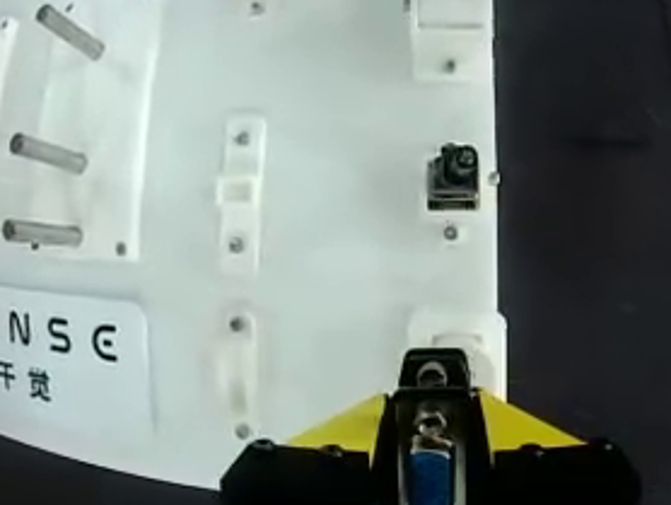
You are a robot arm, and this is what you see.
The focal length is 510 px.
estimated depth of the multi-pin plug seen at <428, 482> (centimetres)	9.6
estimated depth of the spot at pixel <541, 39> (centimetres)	18.2
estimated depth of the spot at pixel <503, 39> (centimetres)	18.5
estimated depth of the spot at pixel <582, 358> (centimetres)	17.8
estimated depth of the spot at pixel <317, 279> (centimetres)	18.7
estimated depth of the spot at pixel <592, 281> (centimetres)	17.8
